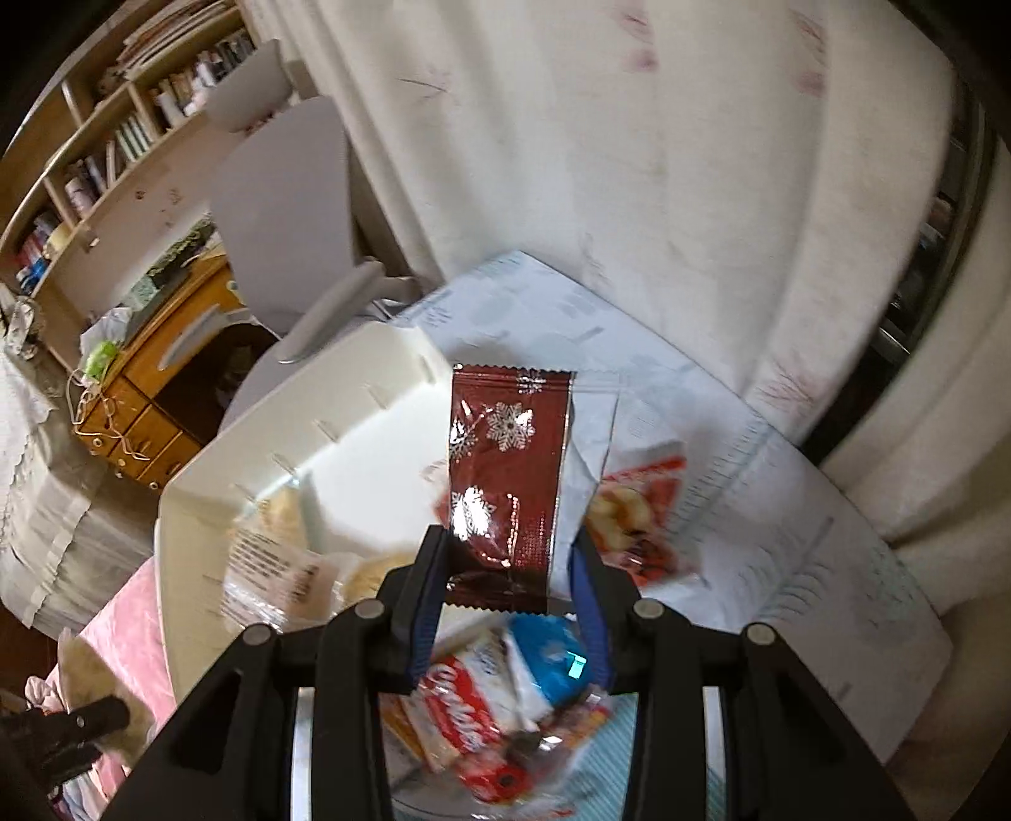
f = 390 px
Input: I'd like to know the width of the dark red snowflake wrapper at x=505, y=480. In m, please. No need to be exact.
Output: 0.03 m
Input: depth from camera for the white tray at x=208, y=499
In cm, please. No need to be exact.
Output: About 29 cm.
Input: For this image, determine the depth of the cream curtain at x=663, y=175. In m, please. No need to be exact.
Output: That's 0.21 m.
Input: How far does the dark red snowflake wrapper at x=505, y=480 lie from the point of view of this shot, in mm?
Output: The depth is 109 mm.
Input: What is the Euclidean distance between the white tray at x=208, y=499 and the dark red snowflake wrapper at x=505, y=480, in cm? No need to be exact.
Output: About 35 cm, straight-line.
